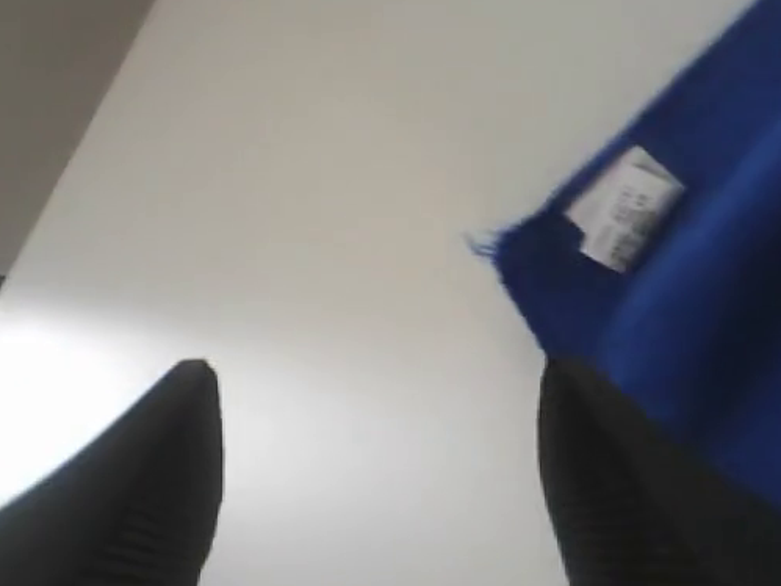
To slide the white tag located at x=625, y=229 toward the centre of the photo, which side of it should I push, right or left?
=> right
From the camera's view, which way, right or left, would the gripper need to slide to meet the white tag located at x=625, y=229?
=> right
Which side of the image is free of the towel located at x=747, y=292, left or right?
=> left
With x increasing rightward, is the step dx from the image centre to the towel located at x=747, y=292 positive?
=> yes
